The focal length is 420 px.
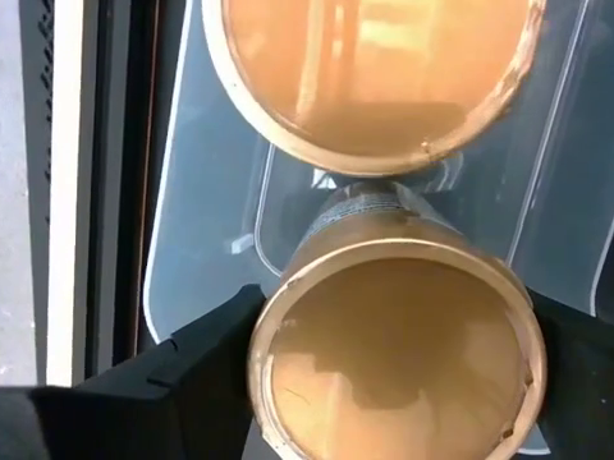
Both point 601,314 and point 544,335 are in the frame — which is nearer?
point 544,335

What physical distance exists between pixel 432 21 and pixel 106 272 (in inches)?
6.85

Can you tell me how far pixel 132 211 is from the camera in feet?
0.641

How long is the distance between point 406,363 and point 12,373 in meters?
1.392

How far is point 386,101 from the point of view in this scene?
0.072 metres

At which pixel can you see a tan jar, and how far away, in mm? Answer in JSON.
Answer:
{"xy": [395, 345], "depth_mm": 75}

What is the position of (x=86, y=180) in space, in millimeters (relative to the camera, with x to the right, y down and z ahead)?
(-92, -21, 183)

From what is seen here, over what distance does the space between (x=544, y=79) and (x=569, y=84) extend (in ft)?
0.039

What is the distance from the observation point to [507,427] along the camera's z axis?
0.245 feet

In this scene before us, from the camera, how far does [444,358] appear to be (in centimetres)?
7.5

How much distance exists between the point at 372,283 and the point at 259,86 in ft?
0.133

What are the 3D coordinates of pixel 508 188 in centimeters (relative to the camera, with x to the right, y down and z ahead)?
(8.9, -1.8, 17.5)

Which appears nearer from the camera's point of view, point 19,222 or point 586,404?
point 586,404

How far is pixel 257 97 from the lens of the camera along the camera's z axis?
0.075 metres

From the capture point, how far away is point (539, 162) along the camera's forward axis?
0.565 ft

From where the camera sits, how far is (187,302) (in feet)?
0.666

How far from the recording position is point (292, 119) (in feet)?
0.246

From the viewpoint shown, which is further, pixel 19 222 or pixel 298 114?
pixel 19 222
